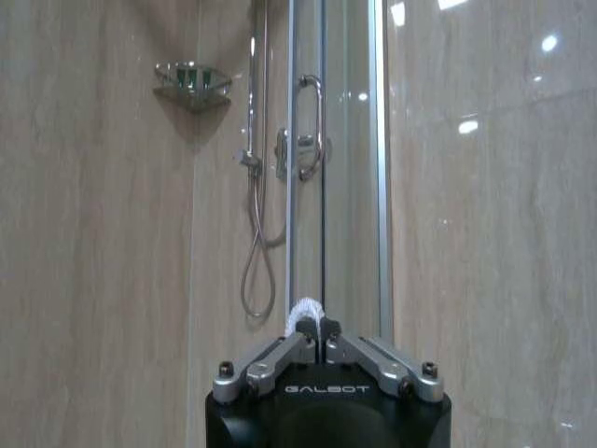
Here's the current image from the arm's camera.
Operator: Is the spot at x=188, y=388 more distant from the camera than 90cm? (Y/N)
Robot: Y.
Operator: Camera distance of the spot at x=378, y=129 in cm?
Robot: 96.4
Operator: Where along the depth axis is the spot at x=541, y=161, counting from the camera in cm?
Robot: 76.5
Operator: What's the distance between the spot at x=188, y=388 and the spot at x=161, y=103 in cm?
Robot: 91.6
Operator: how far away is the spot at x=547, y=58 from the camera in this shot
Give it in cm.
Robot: 77.4
